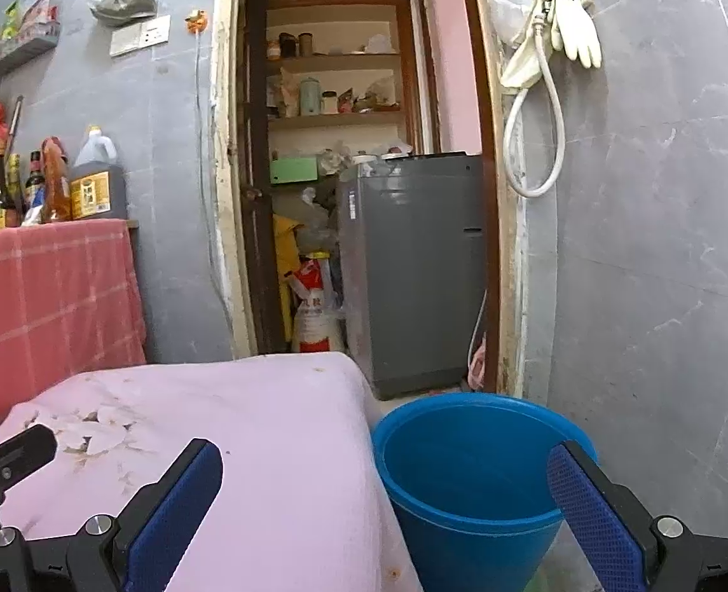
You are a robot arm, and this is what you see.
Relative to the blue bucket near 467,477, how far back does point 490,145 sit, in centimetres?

Roughly 43.5 centimetres.

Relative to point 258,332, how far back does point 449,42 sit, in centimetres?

Roughly 54.3 centimetres.

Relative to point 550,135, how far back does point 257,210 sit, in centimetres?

Roughly 73.1 centimetres.

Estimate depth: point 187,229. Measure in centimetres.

Roughly 85.1 centimetres.

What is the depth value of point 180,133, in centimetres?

Roughly 80.3 centimetres.

